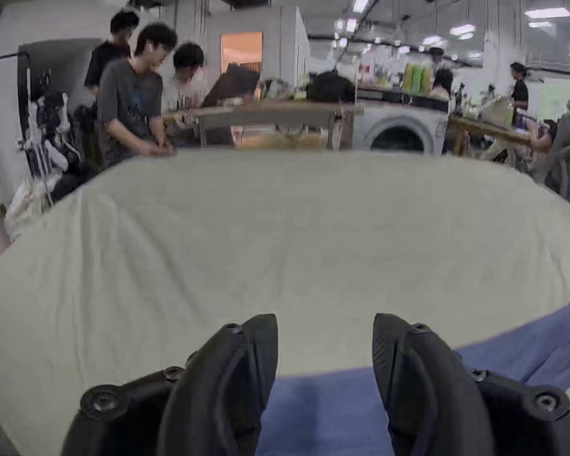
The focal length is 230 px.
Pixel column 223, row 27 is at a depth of 168 inches.
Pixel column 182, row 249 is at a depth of 14 inches.
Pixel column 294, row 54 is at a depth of 186 inches.
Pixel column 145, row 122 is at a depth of 44 inches.
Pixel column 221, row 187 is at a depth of 22 inches.
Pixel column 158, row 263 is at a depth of 13 inches.
